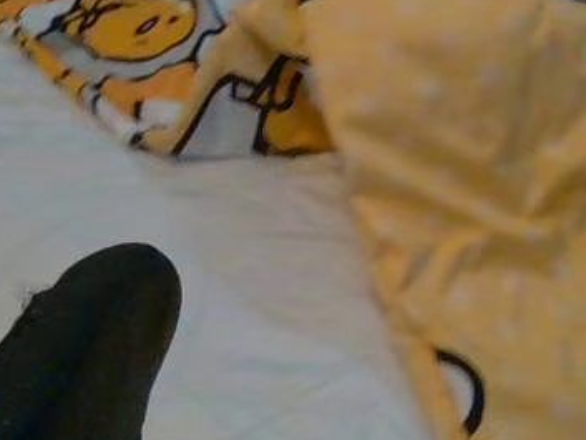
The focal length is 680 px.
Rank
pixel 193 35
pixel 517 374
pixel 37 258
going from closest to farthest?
pixel 517 374
pixel 37 258
pixel 193 35

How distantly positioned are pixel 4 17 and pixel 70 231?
321mm

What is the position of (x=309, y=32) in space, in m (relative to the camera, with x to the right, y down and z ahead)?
(0.009, -0.095, 0.345)

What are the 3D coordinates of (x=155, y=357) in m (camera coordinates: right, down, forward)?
(-0.019, 0.019, 0.094)

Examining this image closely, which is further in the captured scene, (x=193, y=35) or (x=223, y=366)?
(x=193, y=35)

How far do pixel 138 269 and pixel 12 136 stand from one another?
1.521 feet

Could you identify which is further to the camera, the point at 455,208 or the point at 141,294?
the point at 455,208

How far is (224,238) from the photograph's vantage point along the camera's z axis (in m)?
0.405

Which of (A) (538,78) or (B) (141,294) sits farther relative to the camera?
(A) (538,78)

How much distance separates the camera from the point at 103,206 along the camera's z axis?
0.440 metres

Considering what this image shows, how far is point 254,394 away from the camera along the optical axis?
1.071 ft

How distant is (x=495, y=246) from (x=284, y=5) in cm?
17.2

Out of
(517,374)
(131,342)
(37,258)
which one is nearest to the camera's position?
(131,342)

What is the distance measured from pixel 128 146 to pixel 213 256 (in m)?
0.133

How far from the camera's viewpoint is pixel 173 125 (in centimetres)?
45.4

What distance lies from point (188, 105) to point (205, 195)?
61 millimetres

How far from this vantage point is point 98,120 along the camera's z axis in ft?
1.677

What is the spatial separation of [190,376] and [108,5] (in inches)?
16.01

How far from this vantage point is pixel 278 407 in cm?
32.0

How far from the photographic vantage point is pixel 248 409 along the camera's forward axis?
321 millimetres

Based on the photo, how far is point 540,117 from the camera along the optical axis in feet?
1.105

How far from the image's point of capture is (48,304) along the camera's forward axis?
3.17 inches

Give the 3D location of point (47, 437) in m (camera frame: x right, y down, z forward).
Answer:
(-0.022, 0.020, 0.063)
